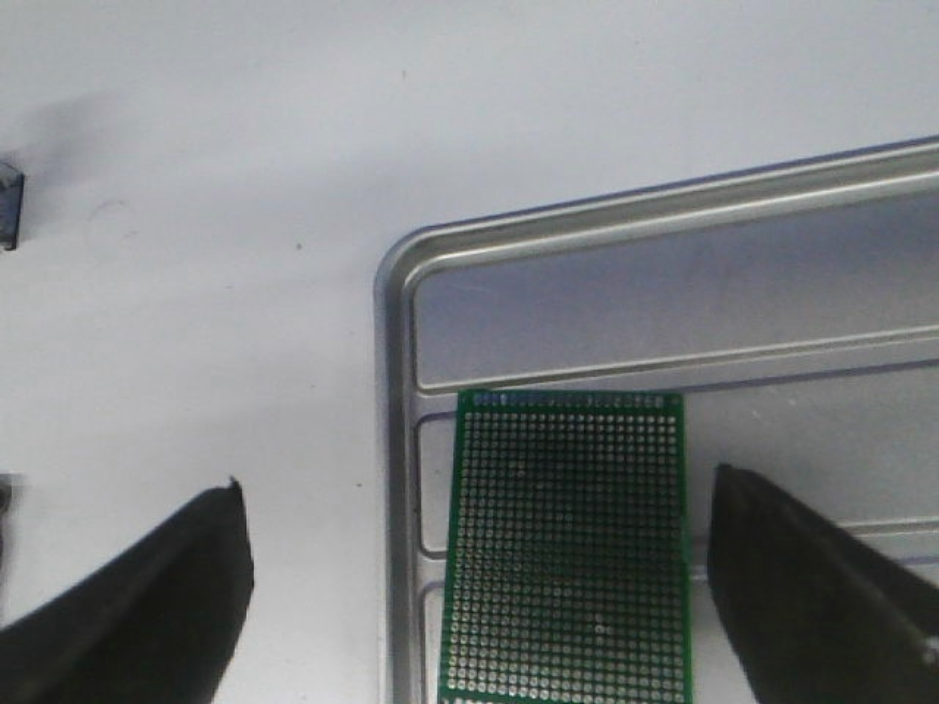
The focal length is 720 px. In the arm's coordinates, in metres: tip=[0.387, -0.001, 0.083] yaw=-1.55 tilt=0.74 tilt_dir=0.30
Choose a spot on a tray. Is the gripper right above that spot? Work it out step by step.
Tray: at (398, 442)
Where the gripper would land: (555, 556)
Offset right in the picture: about -0.042 m
Offset up in the picture: about 0.032 m
Picture right, in the arm's axes = (cos(yaw), sin(yaw)) = (cos(-1.55), sin(-1.55)) = (0.021, -1.000)
Picture up, in the arm's axes = (-sin(yaw), cos(yaw)) = (1.000, 0.021)
Move = offset right * picture right + offset up * picture up = -0.042 * (0.021, -1.000) + 0.032 * (1.000, 0.021) = (0.031, 0.043) m
Target = tip + move = (0.387, -0.001) + (0.031, 0.043) = (0.418, 0.042) m
Distance to move = sqrt(0.031^2 + 0.043^2) = 0.053 m
Lined up (within 0.02 m)? 0.053 >= 0.02, so no
